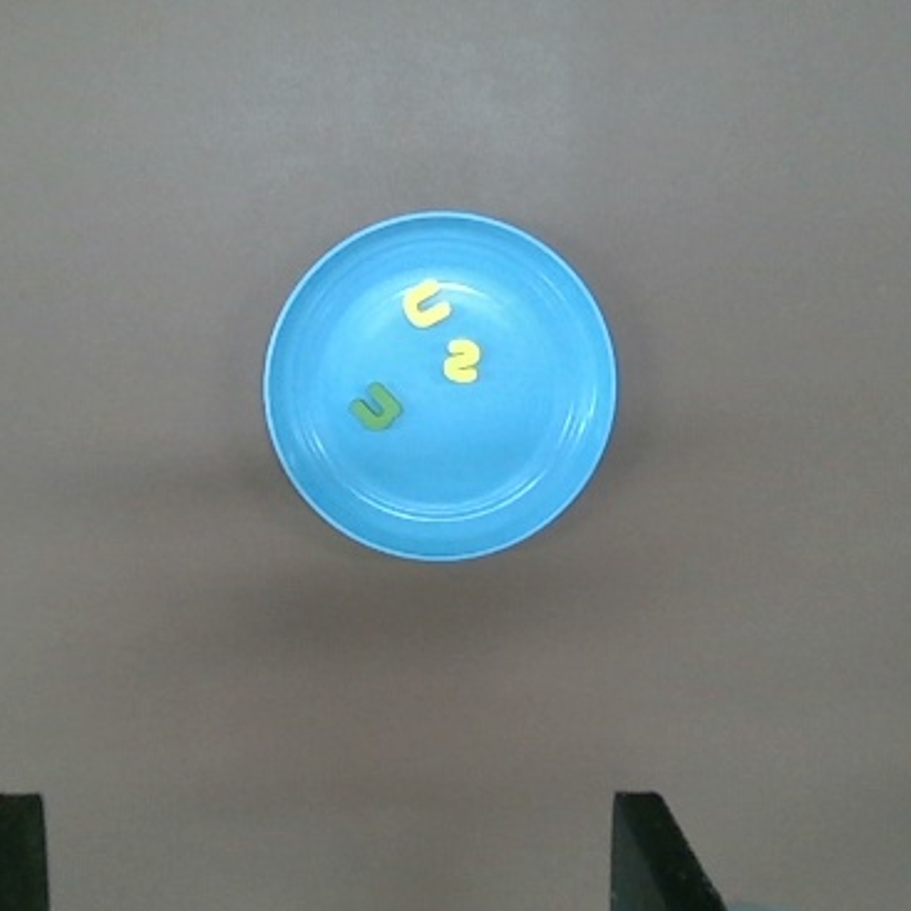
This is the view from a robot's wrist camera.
Question: I need to point straight at the blue plate at pixel (443,371). How much left/right, how much up/down, in centimetres?
Answer: Right 3.9 centimetres and up 7.3 centimetres

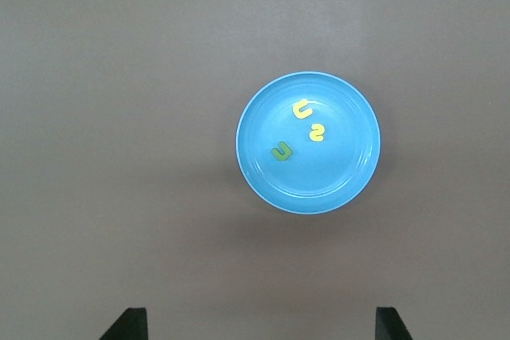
Question: I need to point straight at the blue plate at pixel (307,144). How much left/right, how much up/down, in centimetres?
Answer: Right 3.8 centimetres and up 6.3 centimetres

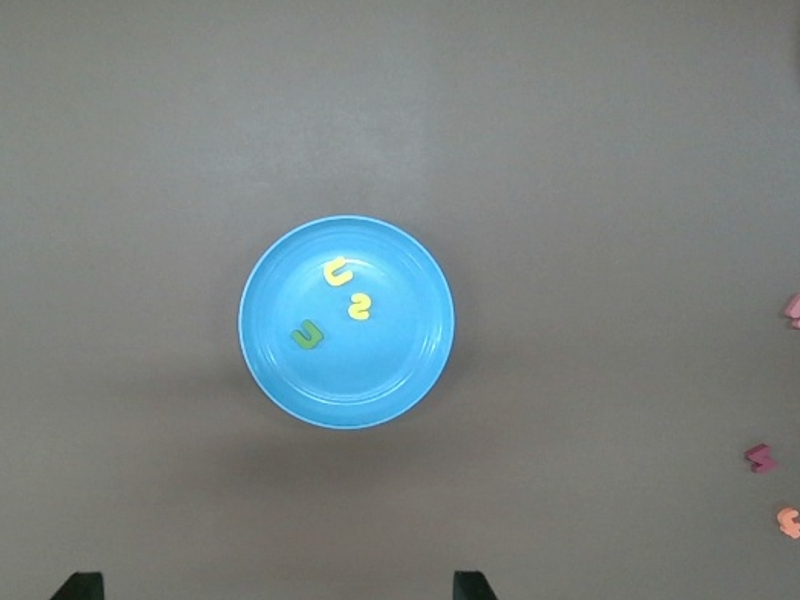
Question: I need to point straight at the blue plate at pixel (345,315). How much left/right, how much up/down, in centimetres?
Answer: Right 3.6 centimetres and up 7.0 centimetres

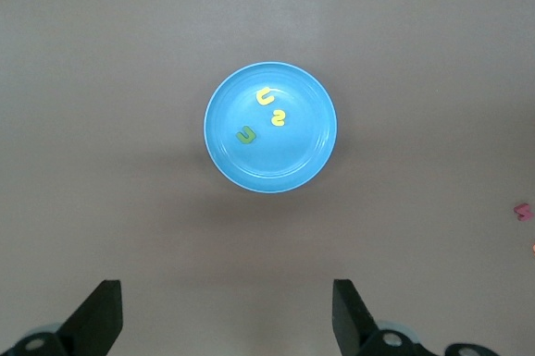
Question: I need to point straight at the blue plate at pixel (269,116). How much left/right, how much up/down, in centimetres?
Answer: Right 3.8 centimetres and up 8.3 centimetres

